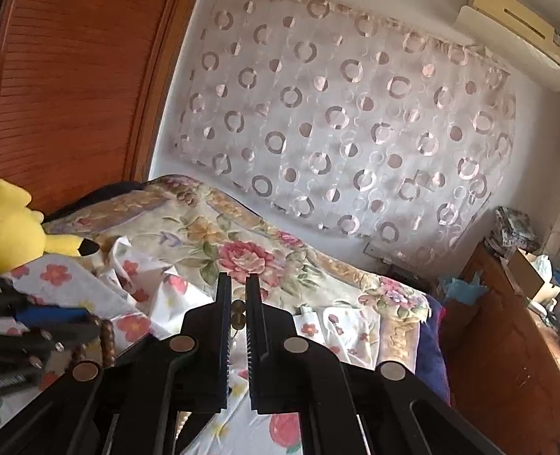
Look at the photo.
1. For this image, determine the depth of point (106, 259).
Around 0.79 meters.
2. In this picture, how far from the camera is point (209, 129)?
Around 2.12 meters.
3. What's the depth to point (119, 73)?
Around 0.94 meters.
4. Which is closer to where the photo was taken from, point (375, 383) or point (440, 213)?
Point (375, 383).
